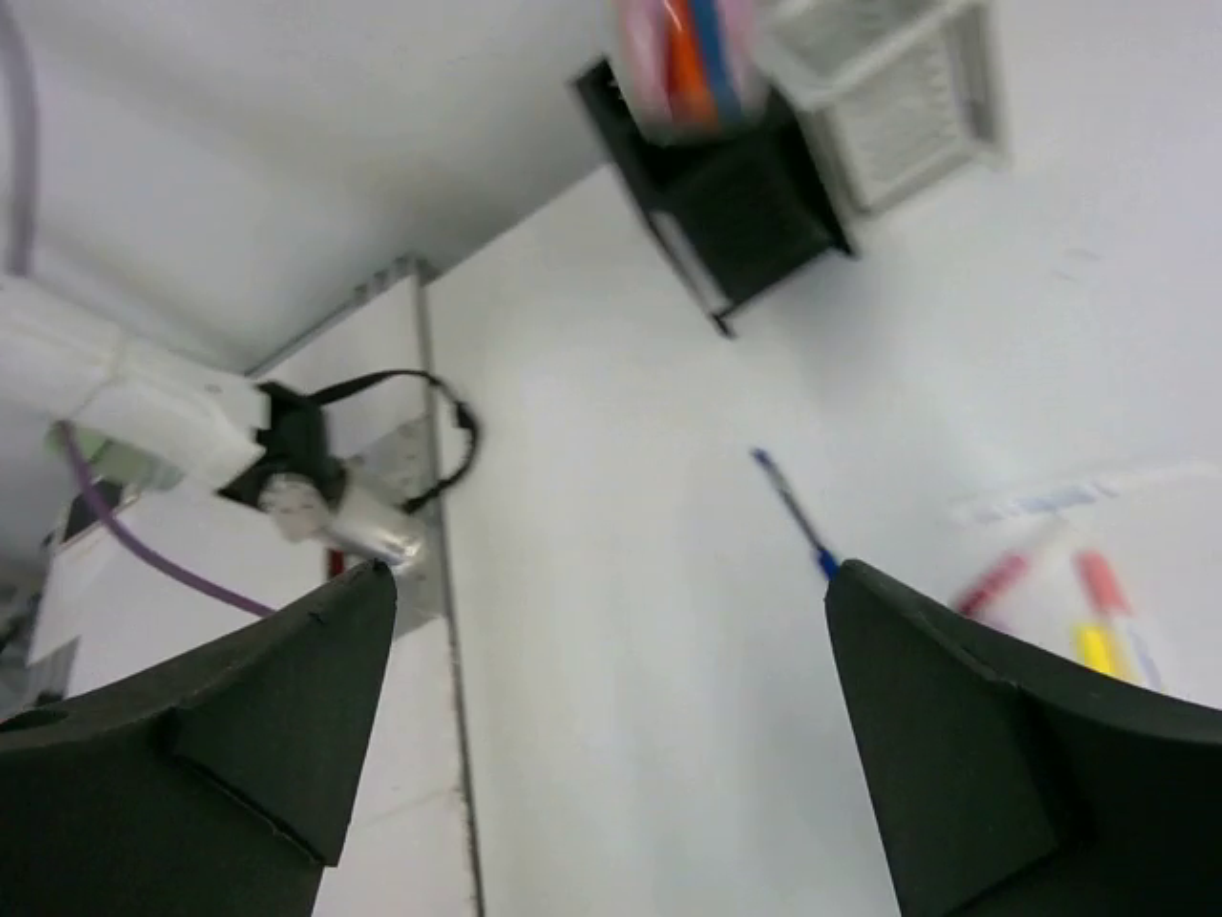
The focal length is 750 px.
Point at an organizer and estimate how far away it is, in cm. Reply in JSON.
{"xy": [736, 201], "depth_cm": 46.5}
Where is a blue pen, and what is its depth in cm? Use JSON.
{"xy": [793, 509], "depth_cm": 46.2}
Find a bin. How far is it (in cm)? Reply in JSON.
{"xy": [898, 86], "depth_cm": 42.9}
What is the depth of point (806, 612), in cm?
43.1
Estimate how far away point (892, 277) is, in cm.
49.8
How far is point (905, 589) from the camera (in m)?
0.124
